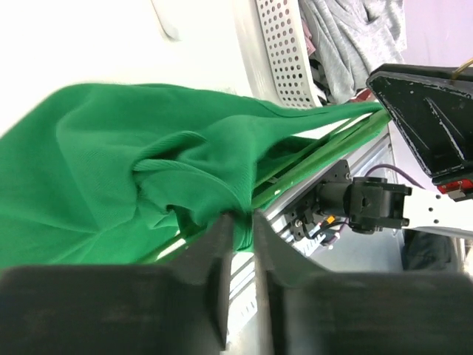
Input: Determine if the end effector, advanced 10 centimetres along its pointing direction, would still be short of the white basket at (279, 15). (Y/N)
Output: Y
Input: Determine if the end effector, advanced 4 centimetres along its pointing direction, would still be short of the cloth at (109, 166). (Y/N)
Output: Y
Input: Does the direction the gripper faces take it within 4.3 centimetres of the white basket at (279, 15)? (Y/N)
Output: N
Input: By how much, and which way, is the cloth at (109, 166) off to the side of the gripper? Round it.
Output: Probably 10 centimetres left.
